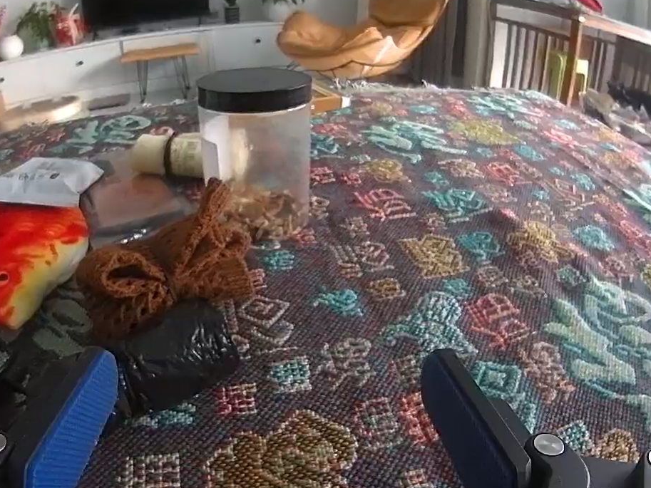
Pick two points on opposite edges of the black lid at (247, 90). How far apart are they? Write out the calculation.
Real span ≈ 7.7 cm
Edges: (198, 92), (310, 88)
Span in the image = √((310 − 198)² + (92 − 88)²) = 112 px
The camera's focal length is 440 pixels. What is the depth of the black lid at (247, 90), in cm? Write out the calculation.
Depth = focal length × real span / span in the image = 440 × 7.7 / 112 = 30.2 cm
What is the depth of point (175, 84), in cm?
275.2
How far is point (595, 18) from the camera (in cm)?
147.8
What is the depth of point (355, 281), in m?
0.296
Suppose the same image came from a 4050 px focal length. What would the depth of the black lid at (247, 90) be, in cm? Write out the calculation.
Depth = focal length × real span / span in the image = 4050 × 7.7 / 112 = 278.4 cm
